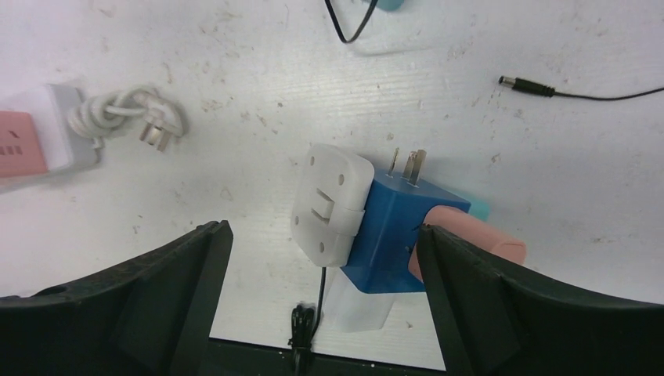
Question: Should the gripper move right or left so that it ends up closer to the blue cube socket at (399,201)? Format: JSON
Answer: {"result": "right"}

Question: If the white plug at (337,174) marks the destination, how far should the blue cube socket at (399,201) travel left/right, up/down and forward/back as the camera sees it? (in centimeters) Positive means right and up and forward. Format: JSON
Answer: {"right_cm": -3.1, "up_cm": 1.4, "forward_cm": 1.3}

